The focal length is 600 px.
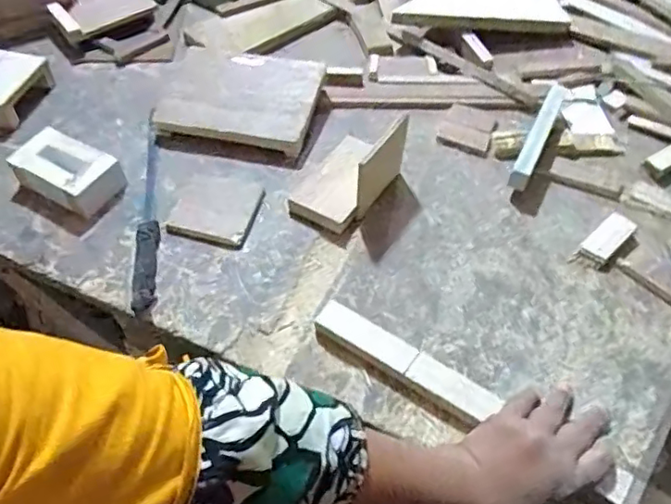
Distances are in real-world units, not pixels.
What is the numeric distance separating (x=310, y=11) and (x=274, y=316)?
1.696 ft

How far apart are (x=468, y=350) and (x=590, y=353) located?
0.108 metres

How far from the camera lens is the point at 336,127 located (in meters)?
0.733

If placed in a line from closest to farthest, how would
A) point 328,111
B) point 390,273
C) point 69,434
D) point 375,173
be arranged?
point 69,434
point 390,273
point 375,173
point 328,111

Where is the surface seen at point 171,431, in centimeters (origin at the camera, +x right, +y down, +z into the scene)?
(-7.9, 8.6, 28.7)

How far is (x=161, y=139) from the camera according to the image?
71.0 cm

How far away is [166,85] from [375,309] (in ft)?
1.364

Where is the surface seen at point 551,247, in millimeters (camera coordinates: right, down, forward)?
(222, -4, 625)

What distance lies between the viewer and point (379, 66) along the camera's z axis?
0.800m

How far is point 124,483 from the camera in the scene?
255mm

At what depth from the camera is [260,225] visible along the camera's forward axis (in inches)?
24.79

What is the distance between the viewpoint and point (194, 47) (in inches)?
30.53

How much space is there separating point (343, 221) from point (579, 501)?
32.8 centimetres

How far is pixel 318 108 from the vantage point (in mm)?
736

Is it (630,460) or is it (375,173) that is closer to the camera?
(630,460)

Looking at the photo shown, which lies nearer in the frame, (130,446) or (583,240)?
(130,446)

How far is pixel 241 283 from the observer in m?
0.588

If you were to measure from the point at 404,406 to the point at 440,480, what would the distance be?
10.0cm

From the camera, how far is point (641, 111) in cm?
75.0

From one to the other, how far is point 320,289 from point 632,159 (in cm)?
40.0

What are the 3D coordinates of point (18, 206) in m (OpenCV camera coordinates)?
(-0.355, -0.051, 0.658)

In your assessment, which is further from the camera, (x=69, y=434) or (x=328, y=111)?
(x=328, y=111)

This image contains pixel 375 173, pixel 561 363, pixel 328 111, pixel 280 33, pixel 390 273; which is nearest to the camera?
pixel 561 363
